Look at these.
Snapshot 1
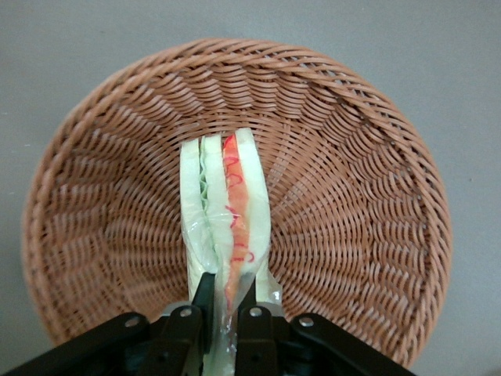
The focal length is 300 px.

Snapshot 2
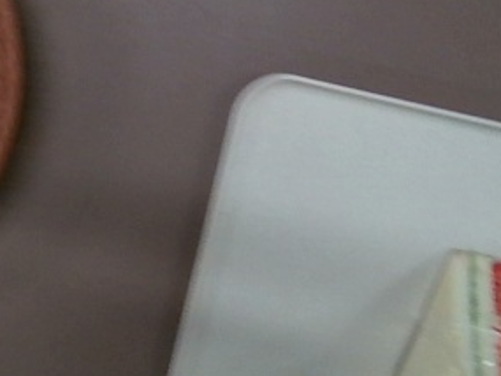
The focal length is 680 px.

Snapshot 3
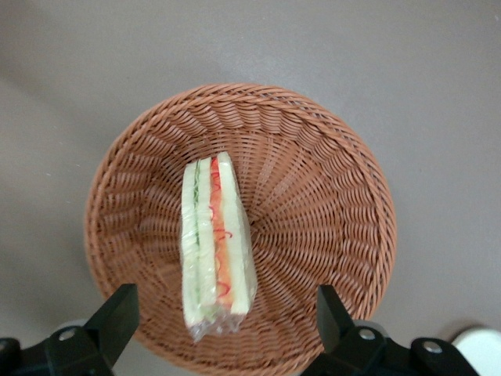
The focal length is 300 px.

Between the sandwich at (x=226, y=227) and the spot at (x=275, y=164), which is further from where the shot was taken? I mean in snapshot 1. the spot at (x=275, y=164)
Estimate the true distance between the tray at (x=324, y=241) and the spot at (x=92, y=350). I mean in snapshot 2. Around 18.5 centimeters, point to point.
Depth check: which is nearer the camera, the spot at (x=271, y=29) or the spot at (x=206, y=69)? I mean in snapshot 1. The spot at (x=206, y=69) is in front.
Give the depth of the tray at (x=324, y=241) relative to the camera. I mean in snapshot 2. It's roughly 48.4 centimeters from the lens.
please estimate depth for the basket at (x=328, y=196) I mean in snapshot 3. 31.9 centimeters.
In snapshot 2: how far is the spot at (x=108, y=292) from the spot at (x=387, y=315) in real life Straight line: 19.8 centimeters.
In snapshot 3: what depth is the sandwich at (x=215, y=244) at Its depth is about 24.1 centimeters.
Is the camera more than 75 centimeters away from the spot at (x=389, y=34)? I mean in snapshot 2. no
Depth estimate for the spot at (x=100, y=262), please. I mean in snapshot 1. That's 25.0 centimeters.
